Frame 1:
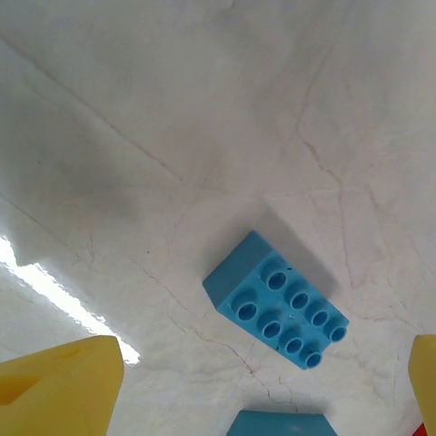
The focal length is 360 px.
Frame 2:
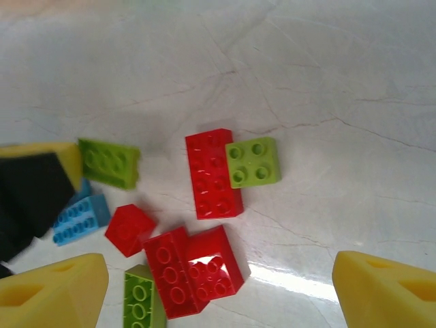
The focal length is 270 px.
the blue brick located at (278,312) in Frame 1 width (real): 31 mm
